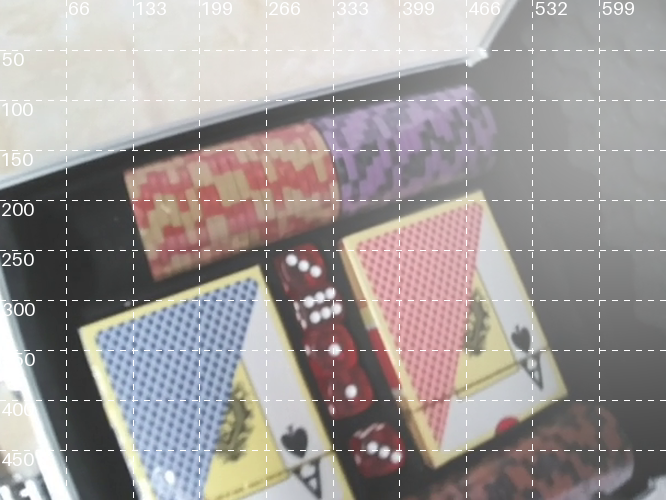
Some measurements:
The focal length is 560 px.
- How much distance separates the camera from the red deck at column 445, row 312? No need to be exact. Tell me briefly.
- Looks like 206mm.
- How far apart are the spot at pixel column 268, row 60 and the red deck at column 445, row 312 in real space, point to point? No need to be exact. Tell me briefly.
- Approximately 134mm.
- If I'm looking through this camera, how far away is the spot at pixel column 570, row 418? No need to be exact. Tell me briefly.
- Roughly 202mm.
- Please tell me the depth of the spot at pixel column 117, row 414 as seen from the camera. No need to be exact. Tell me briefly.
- Somewhere near 169mm.
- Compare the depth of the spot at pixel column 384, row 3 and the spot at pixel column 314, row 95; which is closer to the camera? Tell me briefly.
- Should be the spot at pixel column 314, row 95.
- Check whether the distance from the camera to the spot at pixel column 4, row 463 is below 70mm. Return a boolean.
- false
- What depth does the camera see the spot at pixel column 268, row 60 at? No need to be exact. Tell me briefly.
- 242mm.
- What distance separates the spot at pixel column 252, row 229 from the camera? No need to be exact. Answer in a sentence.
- Its depth is about 184mm.
